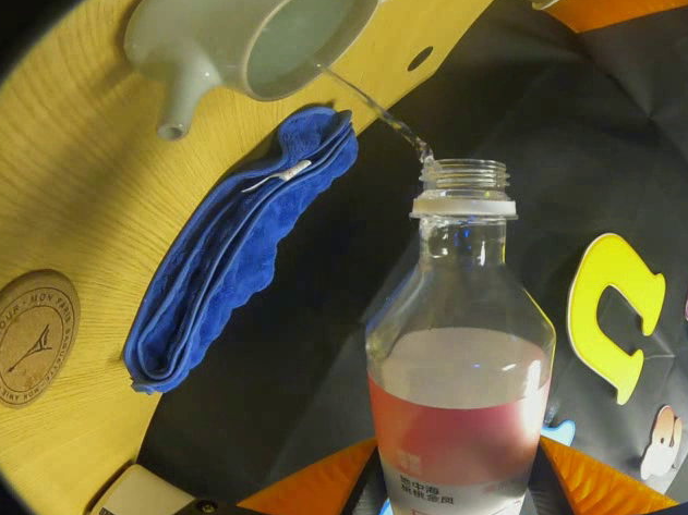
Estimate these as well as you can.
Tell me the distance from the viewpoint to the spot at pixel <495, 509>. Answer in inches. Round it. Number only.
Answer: 3
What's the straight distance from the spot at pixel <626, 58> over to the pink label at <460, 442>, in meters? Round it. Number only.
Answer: 0.85
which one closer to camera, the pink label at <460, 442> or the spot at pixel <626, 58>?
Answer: pink label at <460, 442>
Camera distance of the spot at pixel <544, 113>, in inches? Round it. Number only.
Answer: 20
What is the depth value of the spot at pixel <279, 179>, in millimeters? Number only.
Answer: 296
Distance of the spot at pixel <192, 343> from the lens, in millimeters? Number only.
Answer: 264
